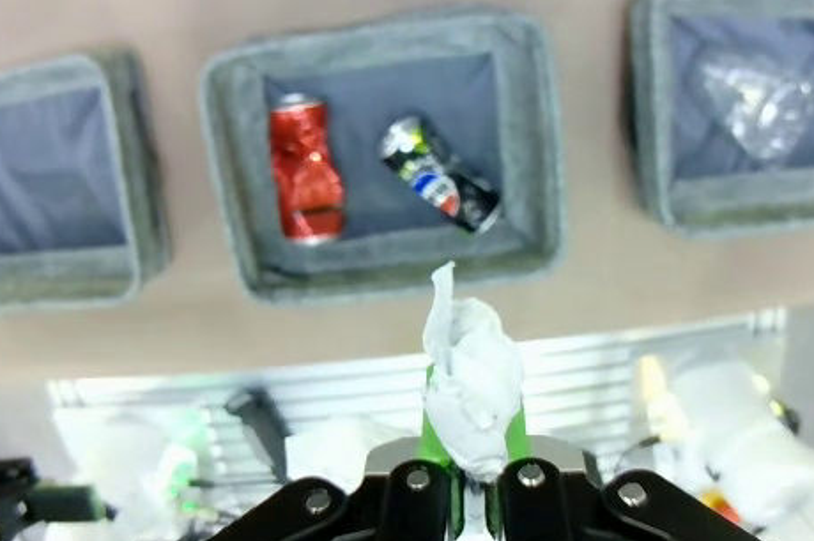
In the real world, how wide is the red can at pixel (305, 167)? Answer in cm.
Around 5.4 cm across.

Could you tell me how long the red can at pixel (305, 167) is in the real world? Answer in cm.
Estimated 13.1 cm.

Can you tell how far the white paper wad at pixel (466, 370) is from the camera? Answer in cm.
Its depth is about 12.4 cm.

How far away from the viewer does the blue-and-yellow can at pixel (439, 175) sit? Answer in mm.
The camera is 555 mm from the blue-and-yellow can at pixel (439, 175).

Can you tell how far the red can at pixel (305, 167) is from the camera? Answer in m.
Close to 0.549 m.

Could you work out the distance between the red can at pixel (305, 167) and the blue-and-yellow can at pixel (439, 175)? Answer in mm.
It's about 116 mm.

